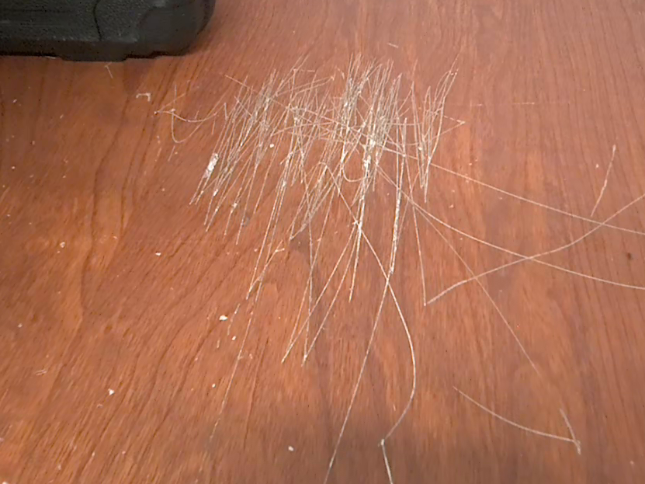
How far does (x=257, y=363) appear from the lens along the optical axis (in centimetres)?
18.5

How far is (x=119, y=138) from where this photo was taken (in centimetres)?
25.6

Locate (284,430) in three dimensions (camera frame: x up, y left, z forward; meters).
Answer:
(-0.058, 0.013, 0.171)

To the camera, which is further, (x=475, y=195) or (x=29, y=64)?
(x=29, y=64)

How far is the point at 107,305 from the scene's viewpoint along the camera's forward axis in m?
0.20

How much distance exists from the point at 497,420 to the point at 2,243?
20.5 centimetres

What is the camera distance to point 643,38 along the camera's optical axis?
0.30m

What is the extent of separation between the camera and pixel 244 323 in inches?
7.68

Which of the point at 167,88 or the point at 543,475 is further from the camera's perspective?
the point at 167,88

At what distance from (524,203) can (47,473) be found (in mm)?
204

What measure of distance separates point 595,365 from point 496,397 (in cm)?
3.9

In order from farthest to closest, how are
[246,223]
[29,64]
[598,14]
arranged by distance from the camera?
[598,14] → [29,64] → [246,223]

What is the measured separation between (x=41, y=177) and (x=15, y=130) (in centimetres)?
3.6

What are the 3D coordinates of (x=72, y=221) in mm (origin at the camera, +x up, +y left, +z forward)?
(8, 108, 227)

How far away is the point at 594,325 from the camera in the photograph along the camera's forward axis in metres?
0.19

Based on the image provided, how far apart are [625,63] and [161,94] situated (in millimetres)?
254

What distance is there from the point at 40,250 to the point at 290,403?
0.12 meters

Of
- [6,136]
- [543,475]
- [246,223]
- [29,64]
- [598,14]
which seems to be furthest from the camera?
[598,14]

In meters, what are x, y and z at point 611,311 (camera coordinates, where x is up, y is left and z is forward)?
(-0.024, -0.109, 0.197)

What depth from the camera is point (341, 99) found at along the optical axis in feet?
0.90

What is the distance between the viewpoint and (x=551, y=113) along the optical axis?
266mm

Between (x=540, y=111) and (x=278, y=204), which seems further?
(x=540, y=111)

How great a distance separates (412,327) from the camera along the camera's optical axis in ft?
0.63
